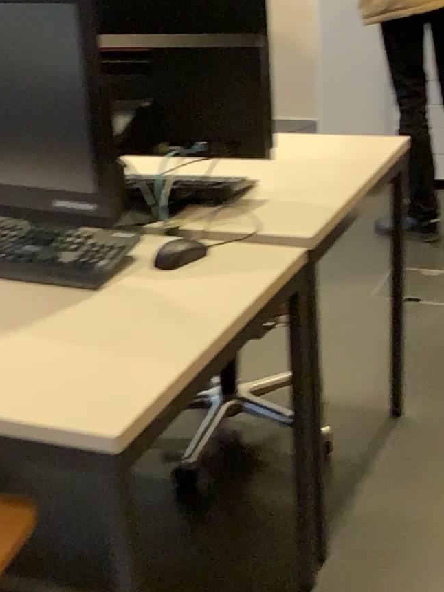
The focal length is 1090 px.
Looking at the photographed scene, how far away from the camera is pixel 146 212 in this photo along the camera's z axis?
7.04 feet

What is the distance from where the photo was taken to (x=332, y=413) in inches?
113

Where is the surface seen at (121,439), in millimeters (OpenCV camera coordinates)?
(-130, 184, 1398)

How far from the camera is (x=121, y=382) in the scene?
1516 mm

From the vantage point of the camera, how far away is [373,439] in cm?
273

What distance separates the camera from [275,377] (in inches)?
121

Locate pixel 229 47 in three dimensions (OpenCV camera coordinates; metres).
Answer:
(0.01, -0.48, 2.14)

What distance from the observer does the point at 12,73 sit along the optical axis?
1868mm

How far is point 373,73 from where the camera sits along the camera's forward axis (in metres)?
4.64

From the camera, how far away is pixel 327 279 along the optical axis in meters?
3.77

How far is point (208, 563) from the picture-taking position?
2.30 m

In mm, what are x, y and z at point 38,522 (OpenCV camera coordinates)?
(-416, 512, 2464)
